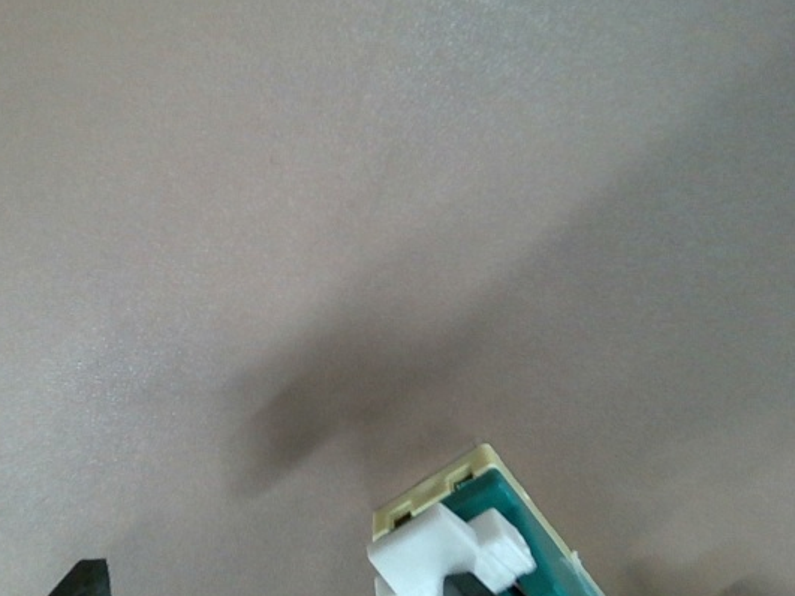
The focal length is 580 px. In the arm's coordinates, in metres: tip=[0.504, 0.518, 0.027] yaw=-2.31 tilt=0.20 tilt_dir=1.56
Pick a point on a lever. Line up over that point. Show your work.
Lever: pixel (443, 563)
Spot straight below the gripper: (297, 518)
Offset right in the picture: about 0.044 m
Offset up in the picture: about 0.013 m (measured in the arm's xy plane; from this camera angle, the point appears below the landing spot)
Picture right, in the arm's axes = (cos(yaw), sin(yaw)) = (cos(-2.31), sin(-2.31)) = (-0.674, -0.739)
Picture up, in the arm's axes = (-sin(yaw), cos(yaw)) = (0.739, -0.674)
Move = offset right * picture right + offset up * picture up = 0.044 * (-0.674, -0.739) + 0.013 * (0.739, -0.674) = (-0.020, -0.041) m
New position = tip + move = (0.504, 0.518) + (-0.020, -0.041) = (0.484, 0.477) m
Length of the move = sqrt((-0.020)^2 + (-0.041)^2) = 0.046 m
Lined up to begin with (within 0.02 m)? 0.046 >= 0.02, so no
